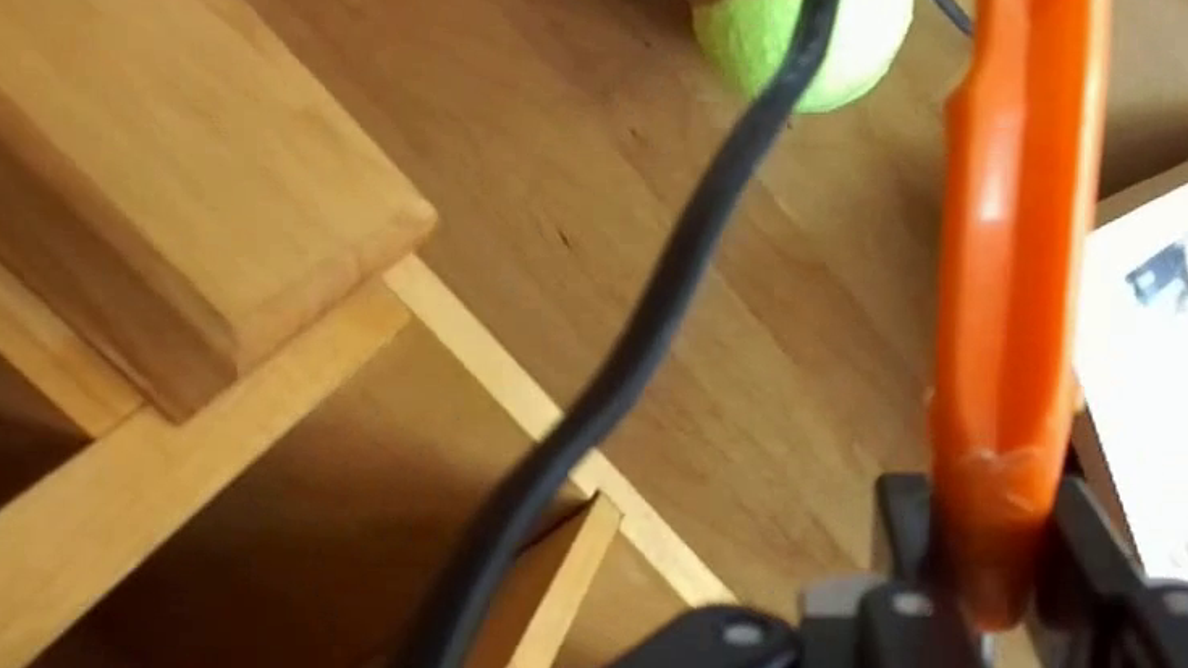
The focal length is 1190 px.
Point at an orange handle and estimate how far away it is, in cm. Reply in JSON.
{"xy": [1032, 96], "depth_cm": 13.1}
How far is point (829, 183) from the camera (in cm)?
40.1
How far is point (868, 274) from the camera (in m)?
0.413
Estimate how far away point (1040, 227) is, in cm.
13.5
